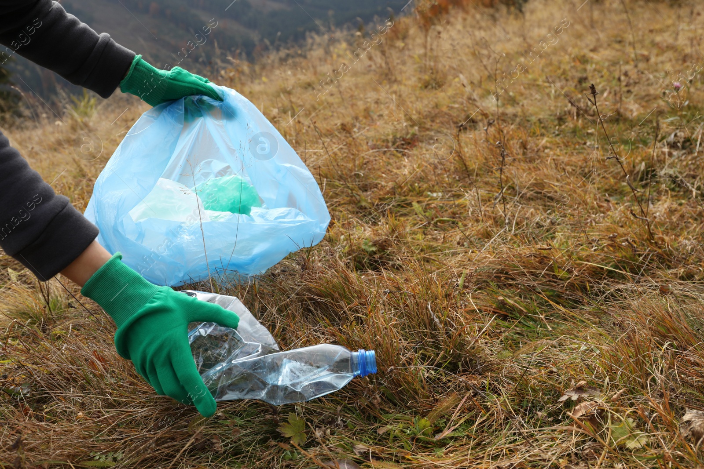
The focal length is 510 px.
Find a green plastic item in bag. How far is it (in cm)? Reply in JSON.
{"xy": [229, 194], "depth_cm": 78.0}
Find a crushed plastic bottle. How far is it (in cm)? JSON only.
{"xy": [267, 363], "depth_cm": 59.9}
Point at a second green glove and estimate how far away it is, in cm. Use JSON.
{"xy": [157, 330], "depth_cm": 50.3}
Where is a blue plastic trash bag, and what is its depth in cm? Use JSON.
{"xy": [201, 181], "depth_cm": 80.0}
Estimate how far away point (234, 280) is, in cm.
71.9
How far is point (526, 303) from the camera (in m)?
0.721
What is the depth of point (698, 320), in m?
0.608
